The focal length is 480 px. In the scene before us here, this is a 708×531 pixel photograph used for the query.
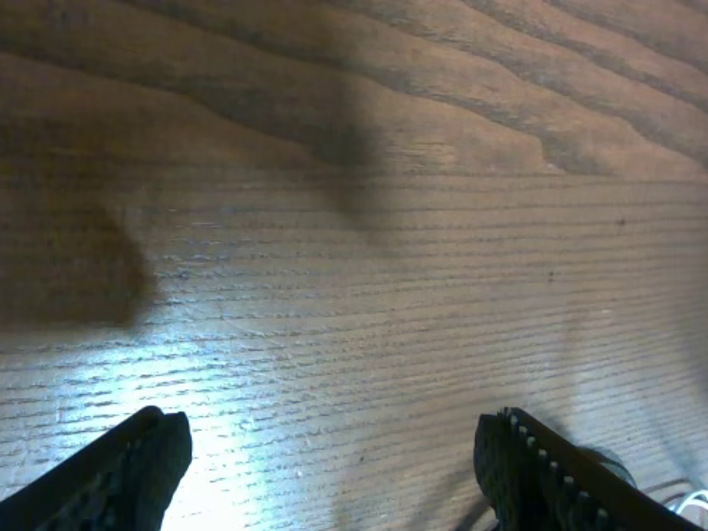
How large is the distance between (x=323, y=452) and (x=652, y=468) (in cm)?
19.2

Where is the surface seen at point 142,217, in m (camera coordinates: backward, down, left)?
(-0.106, -0.011, 0.048)

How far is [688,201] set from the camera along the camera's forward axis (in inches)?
7.89

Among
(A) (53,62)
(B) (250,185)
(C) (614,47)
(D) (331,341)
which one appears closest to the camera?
(A) (53,62)

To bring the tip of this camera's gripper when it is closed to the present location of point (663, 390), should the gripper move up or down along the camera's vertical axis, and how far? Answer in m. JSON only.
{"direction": "down", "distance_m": 0.025}

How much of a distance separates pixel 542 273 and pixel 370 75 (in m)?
0.094

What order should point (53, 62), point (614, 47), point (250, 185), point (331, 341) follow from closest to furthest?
point (53, 62), point (250, 185), point (331, 341), point (614, 47)

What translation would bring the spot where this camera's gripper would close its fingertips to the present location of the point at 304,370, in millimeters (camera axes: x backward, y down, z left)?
(-41, -4, 9)

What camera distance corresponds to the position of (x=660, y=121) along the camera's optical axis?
180 millimetres

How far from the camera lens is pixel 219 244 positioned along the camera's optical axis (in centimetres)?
11.6

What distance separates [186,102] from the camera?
10.5cm

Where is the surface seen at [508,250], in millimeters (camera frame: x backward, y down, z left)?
(-161, -5, -51)

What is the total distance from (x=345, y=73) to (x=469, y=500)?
16.0cm

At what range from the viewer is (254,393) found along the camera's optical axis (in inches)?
5.14

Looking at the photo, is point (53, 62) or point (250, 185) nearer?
point (53, 62)

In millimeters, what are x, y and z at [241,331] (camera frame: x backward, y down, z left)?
(-124, 17, 30)

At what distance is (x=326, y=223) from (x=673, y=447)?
23.3cm

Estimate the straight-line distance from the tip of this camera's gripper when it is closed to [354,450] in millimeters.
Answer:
63

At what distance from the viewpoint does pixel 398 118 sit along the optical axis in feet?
0.427

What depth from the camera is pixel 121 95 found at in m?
0.099

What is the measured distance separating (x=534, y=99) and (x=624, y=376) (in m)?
0.132

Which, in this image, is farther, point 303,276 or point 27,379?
point 303,276

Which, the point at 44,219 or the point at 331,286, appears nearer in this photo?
the point at 44,219

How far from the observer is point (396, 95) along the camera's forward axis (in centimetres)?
12.8

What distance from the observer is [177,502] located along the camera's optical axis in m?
0.128

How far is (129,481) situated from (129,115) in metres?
0.072

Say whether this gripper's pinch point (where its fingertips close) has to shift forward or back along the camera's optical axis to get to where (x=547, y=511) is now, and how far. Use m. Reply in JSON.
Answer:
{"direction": "back", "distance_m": 0.019}
